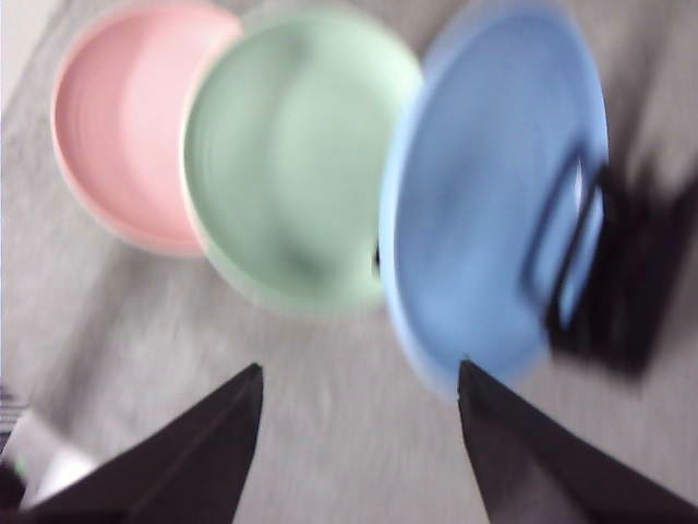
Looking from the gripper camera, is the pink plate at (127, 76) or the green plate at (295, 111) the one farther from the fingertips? The pink plate.
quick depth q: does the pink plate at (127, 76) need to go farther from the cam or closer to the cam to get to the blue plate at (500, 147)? Closer.
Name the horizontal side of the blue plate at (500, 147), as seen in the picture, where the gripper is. Left.
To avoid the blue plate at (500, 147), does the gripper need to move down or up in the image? Down.
